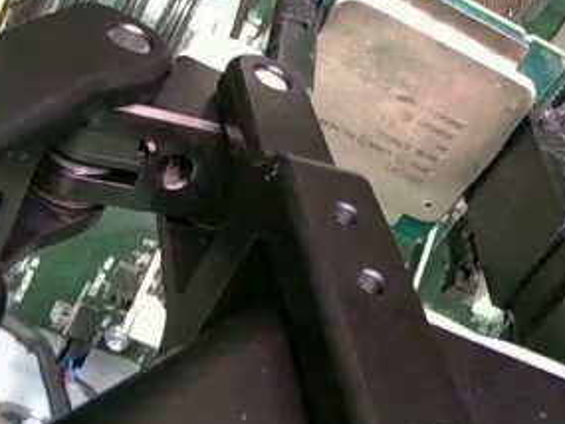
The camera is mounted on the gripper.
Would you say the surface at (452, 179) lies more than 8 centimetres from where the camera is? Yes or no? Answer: Yes.
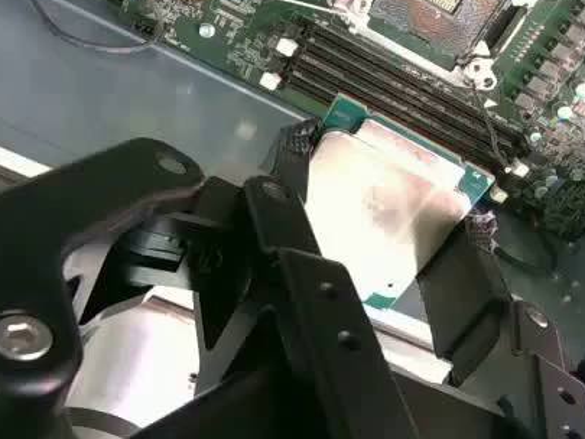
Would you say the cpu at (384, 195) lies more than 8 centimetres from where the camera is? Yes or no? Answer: Yes.
